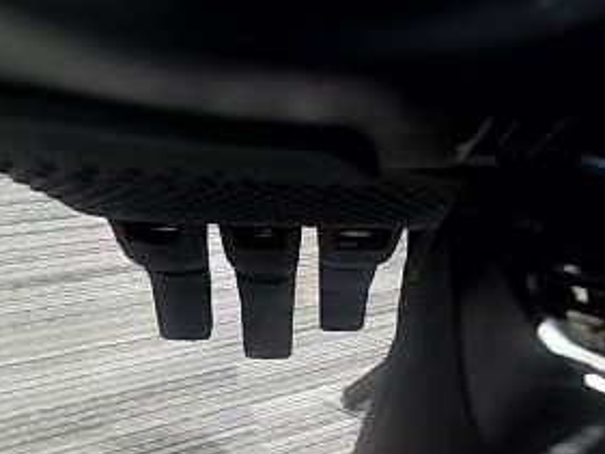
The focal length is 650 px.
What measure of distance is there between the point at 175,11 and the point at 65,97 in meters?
0.01

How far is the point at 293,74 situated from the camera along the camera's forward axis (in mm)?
58

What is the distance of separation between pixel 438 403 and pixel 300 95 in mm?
33

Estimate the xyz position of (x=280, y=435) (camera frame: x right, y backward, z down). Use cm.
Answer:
(-2.0, -57.0, 18.9)

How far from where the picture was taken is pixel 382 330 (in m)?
0.64

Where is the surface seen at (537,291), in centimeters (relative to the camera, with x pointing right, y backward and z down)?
(2.3, -6.3, 0.6)

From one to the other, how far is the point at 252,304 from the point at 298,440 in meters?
0.44

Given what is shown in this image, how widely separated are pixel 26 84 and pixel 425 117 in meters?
0.04

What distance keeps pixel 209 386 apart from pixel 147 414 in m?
0.06

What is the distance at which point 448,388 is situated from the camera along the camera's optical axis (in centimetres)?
6.4

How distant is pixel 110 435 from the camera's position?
1.743 feet

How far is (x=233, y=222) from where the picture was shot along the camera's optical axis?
0.307 feet

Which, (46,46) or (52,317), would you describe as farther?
(52,317)

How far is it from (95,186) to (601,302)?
0.06 meters

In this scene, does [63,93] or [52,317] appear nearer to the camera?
[63,93]

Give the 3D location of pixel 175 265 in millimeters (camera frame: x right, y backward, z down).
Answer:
(-24, -127, 8)

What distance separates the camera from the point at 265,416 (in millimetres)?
573

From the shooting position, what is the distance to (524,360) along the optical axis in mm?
59

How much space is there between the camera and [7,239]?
0.57 m

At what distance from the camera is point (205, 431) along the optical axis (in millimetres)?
553
